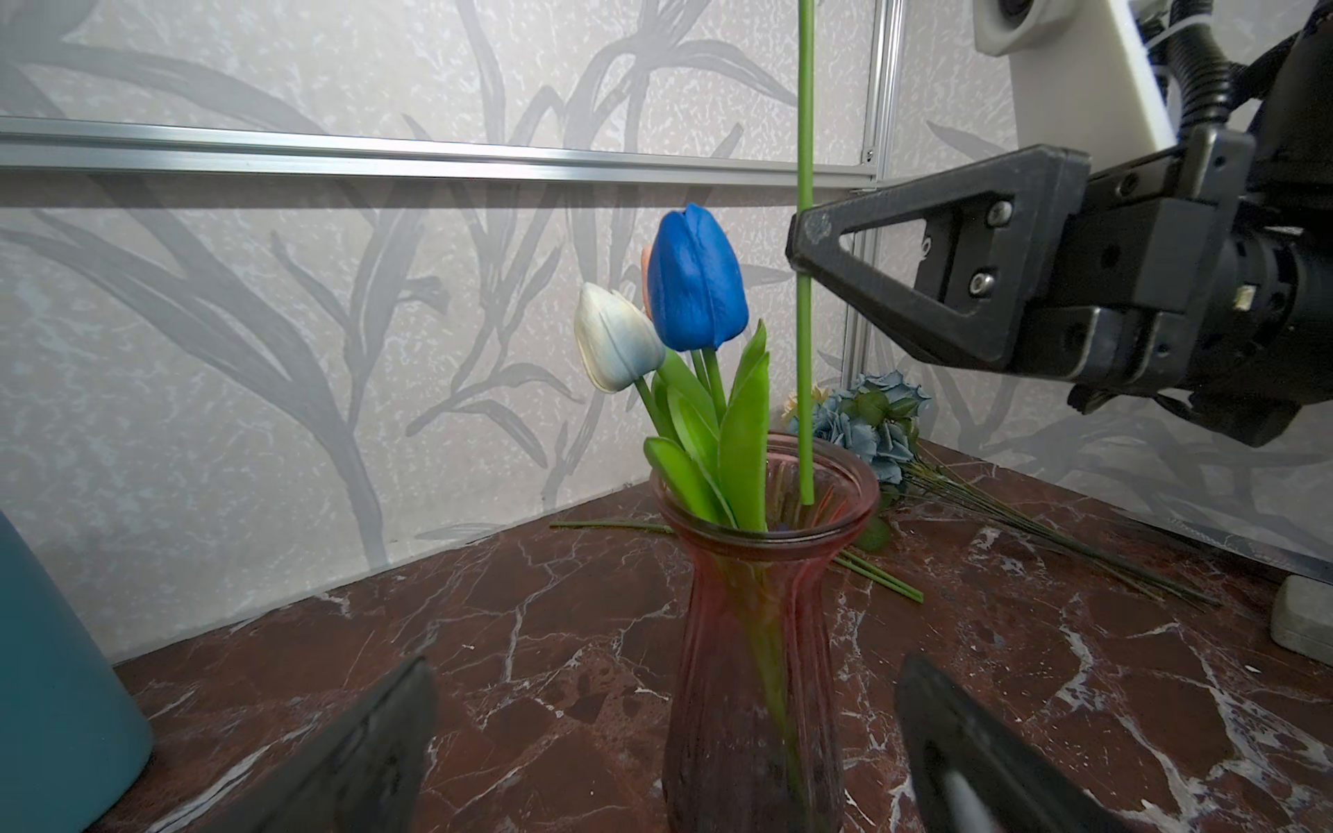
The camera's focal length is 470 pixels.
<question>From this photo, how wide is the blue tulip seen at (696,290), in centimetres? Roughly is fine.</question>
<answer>roughly 3 cm</answer>
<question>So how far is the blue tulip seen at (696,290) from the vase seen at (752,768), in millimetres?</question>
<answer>I get 212 mm.</answer>
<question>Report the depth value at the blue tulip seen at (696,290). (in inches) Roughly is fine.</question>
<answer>It's roughly 5 in from the lens.</answer>
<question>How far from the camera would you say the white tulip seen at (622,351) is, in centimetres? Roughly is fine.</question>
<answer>Close to 19 cm.</answer>
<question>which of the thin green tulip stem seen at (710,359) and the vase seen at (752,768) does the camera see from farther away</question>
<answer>It's the vase.</answer>
